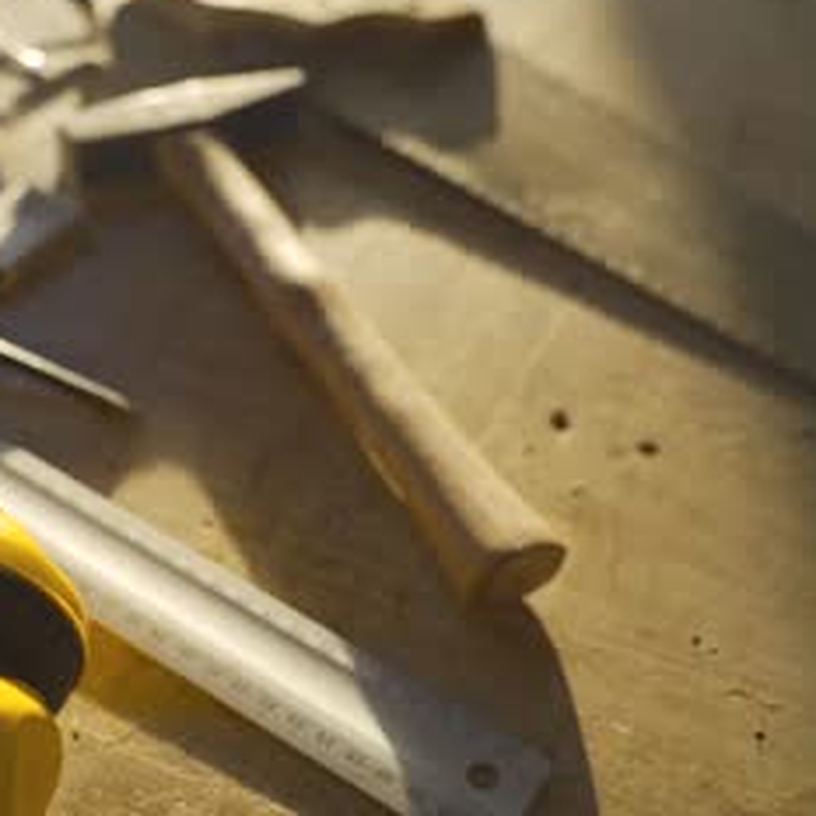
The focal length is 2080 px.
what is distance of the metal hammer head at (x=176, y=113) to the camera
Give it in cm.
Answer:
84.3
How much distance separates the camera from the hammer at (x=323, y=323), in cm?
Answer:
76.9
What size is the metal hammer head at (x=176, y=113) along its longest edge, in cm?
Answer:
10.1
